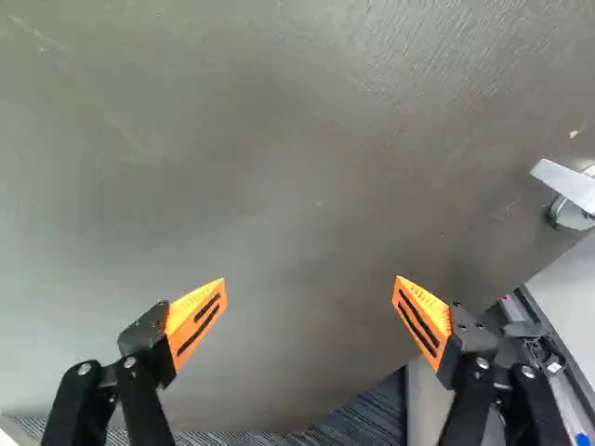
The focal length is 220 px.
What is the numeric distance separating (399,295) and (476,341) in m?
0.070

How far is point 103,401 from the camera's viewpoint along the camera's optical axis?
0.098 meters

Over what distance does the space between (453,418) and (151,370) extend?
132 millimetres

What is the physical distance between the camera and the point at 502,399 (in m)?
0.101

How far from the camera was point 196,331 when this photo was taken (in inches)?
5.61

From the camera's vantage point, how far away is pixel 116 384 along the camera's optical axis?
0.325 feet

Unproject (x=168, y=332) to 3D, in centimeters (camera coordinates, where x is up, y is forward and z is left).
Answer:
(-5.3, 11.5, 7.2)

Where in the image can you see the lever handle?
(568, 185)

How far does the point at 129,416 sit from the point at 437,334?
0.148m

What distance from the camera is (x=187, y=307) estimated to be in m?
0.136

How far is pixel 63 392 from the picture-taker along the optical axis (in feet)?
0.284

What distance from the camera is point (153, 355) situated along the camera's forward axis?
106mm

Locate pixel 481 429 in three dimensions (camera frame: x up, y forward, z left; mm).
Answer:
(-73, 78, -64)

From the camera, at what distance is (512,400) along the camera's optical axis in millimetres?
99

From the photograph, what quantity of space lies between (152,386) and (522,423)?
15.7 cm

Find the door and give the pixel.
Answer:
(279, 140)
